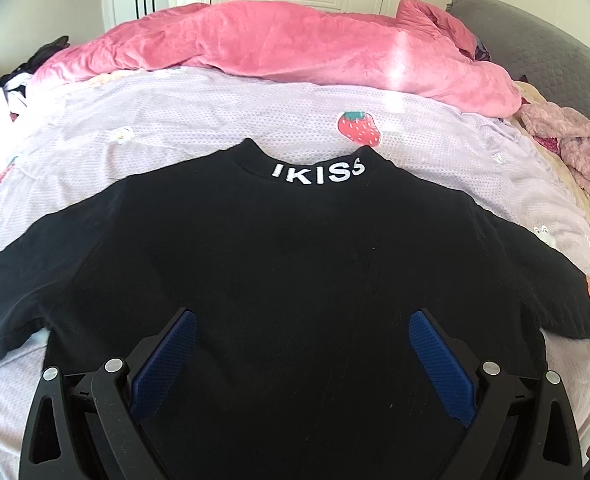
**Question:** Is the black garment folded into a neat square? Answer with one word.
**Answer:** No

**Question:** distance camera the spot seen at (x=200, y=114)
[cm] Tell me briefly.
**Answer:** It's 29.6 cm away.

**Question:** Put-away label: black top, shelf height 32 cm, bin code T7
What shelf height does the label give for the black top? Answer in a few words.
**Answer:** 32 cm

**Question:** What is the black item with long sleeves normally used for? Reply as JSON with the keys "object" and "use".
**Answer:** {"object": "black long-sleeved top", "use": "worn as clothing on the upper body"}

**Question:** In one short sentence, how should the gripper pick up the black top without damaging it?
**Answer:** Pinch the fabric gently and lift slowly so it doesn't stretch or snag.

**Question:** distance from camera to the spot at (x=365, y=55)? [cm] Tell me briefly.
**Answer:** Estimated at 32.6 cm.

